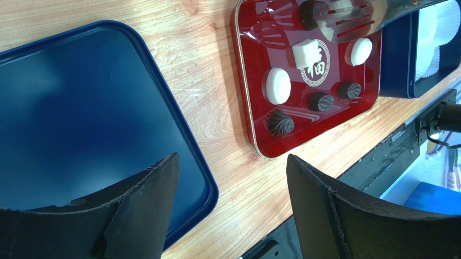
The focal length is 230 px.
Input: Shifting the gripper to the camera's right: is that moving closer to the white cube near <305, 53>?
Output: yes
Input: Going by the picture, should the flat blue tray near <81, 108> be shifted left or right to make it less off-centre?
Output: right
